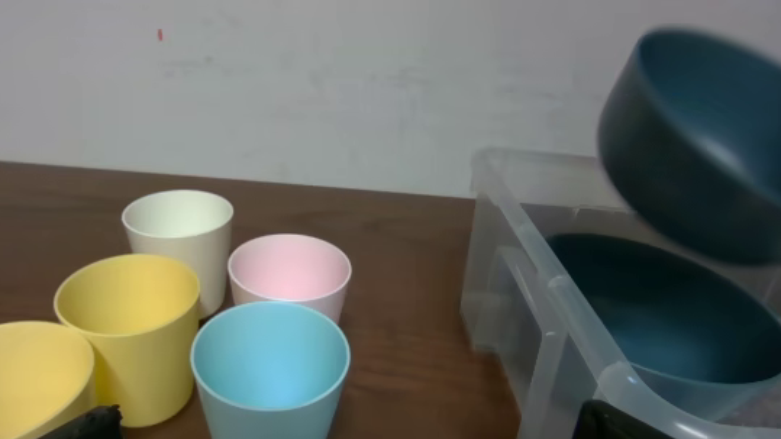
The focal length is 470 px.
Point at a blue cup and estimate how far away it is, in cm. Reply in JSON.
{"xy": [270, 349], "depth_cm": 27.9}
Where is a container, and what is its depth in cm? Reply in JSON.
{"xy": [554, 313], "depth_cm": 23.0}
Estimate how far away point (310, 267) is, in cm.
36.8
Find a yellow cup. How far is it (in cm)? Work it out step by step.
Location: (125, 302)
Edge pixels: (108, 258), (182, 406)
Size in the image = sqrt((182 - 108)**2 + (406 - 258)**2) = 165 px
Actual size ~ 10.6 cm
Distance = focal length * actual size / size in the image = 470 * 10.6 / 165 = 30.2 cm
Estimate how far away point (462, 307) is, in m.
0.399
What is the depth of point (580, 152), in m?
0.569
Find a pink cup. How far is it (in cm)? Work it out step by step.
Location: (286, 267)
Edge pixels: (229, 262), (346, 283)
Size in the image = sqrt((346 - 229)**2 + (283 - 262)**2) = 119 px
Actual size ~ 8.5 cm
Distance = focal length * actual size / size in the image = 470 * 8.5 / 119 = 33.6 cm
